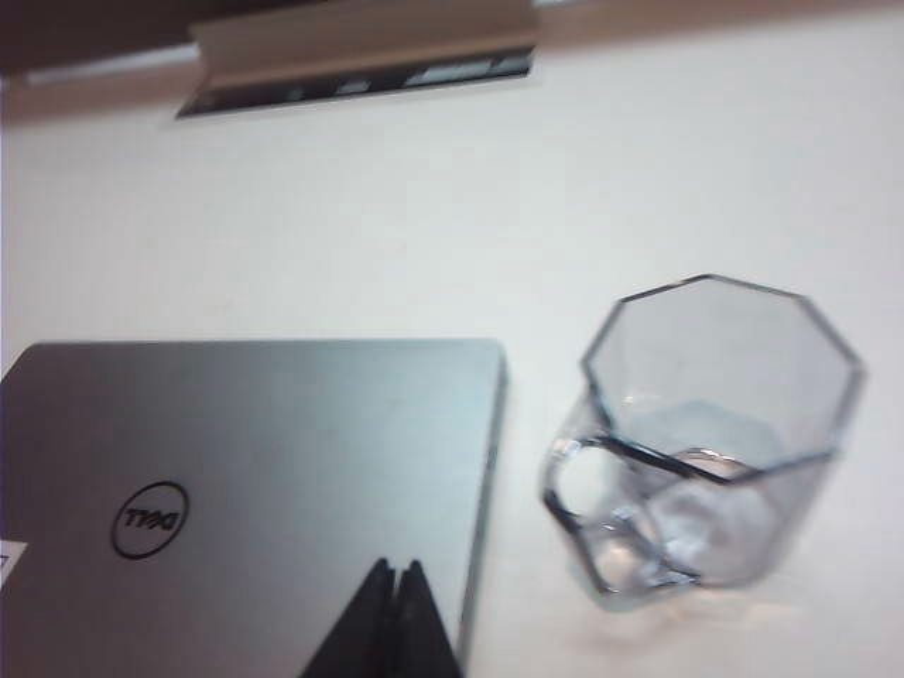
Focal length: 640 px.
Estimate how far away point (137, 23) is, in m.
0.728
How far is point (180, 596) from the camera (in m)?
0.284
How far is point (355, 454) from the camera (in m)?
0.312
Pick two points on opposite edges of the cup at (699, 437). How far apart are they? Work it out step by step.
True size ≈ 13.0 cm
Opposite edges: (644, 595), (753, 285)
Size in pixels = √((753 - 644)² + (595 - 285)²) = 329 px
